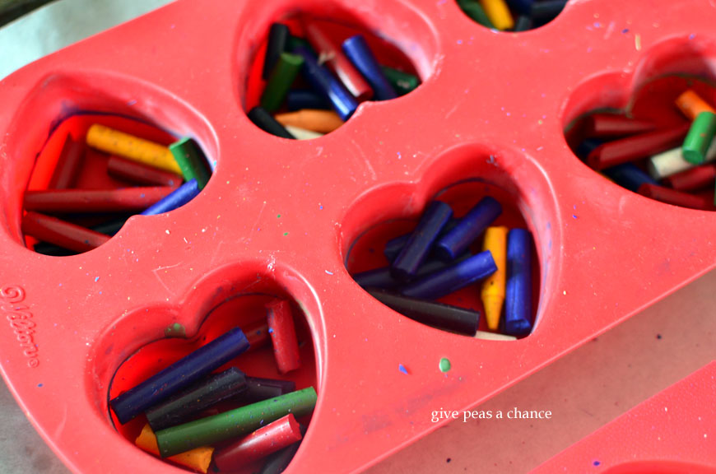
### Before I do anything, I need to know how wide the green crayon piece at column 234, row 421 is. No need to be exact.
8 millimetres, roughly.

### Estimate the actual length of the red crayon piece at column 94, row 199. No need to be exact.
50 millimetres.

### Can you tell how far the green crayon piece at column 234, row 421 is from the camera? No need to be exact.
About 316 millimetres.

